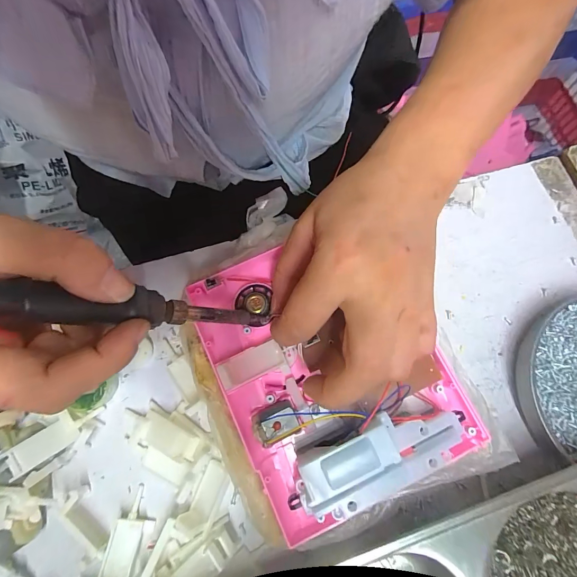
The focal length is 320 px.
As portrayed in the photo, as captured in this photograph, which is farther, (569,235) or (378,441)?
(569,235)

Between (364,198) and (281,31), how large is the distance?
108 mm

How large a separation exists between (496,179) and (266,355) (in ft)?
0.821

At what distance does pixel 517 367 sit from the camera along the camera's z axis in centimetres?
24.0

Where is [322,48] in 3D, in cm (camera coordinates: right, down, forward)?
(2.2, -15.2, 20.5)

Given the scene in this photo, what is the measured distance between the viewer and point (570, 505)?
181 millimetres

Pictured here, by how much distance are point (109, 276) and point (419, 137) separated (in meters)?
0.174

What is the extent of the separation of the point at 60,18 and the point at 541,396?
0.349 m

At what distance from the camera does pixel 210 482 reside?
21.8 centimetres

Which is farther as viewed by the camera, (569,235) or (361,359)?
(569,235)

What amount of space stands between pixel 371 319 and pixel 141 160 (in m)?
0.194

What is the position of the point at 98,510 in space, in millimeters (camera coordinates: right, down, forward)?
(-127, 148, 217)

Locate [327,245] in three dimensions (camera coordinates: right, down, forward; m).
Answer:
(0.019, -0.021, 0.160)

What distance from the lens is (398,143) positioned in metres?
0.183

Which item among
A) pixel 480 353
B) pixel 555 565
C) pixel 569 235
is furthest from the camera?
pixel 569 235

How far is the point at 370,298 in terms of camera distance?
15.2 cm

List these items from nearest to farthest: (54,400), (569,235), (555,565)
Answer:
(54,400)
(555,565)
(569,235)

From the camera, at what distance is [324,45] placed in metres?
0.203

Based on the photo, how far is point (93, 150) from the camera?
21.8cm

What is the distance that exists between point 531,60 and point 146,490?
15.30 inches

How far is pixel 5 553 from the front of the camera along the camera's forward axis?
0.201 meters

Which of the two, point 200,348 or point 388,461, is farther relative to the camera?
point 200,348

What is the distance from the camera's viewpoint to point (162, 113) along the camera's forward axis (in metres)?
0.173
